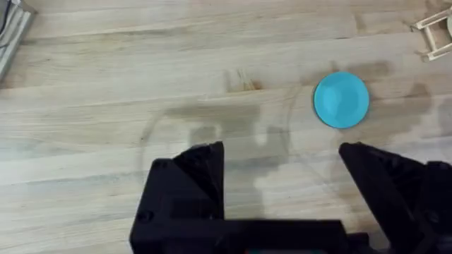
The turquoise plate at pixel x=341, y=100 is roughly 11.8 cm across.
